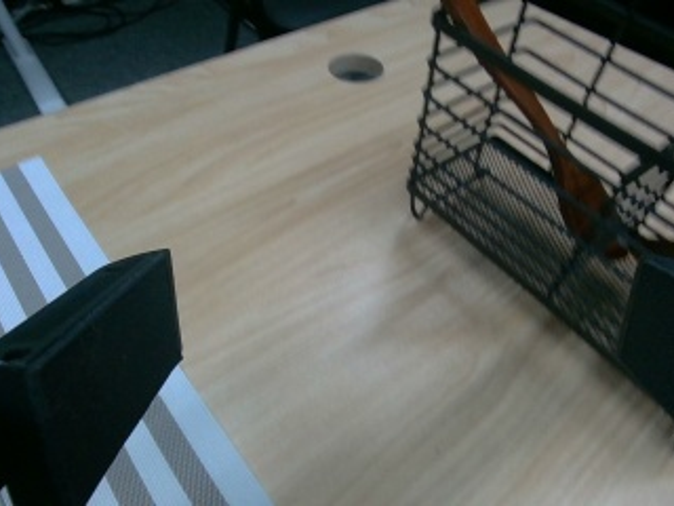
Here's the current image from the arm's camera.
(1) Ranking the surface at column 367, row 93 and the surface at column 146, row 450 by distance from the camera, which comes out farther?
Solution: The surface at column 367, row 93.
(2) How far does the surface at column 531, row 405 lie from the point of view of this shot? Round it.
Solution: 0.22 m.
(3) Please tell me the depth of the surface at column 190, row 93 as seen from the camera. Round it.
Solution: 0.38 m.
(4) From where the camera stands, is the surface at column 445, row 41 or the surface at column 335, row 359 closer?
Solution: The surface at column 335, row 359.
